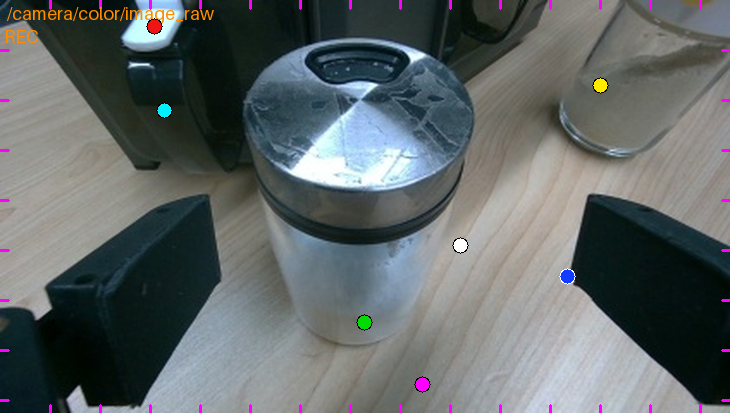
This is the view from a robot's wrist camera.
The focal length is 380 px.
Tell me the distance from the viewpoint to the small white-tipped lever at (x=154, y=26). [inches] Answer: 4.2 in
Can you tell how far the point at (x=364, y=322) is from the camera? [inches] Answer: 5.1 in
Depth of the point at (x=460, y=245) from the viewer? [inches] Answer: 7.1 in
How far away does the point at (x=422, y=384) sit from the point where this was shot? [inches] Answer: 5.6 in
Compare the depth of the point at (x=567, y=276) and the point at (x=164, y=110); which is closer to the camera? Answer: The point at (x=164, y=110)
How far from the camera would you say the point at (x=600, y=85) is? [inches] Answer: 7.9 in
